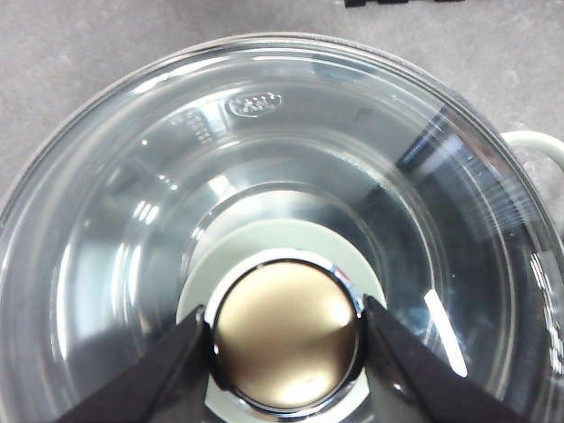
Pixel <164, 136> sits 19.8 centimetres from the camera.
Pixel <528, 294> sits 18.5 centimetres from the camera.
Pixel <3, 402> sits 16.6 centimetres from the camera.
Pixel <414, 86> sits 18.0 centimetres from the camera.
Pixel <33, 77> sits 32.9 centimetres from the camera.
Pixel <499, 87> sits 32.6 centimetres from the camera.
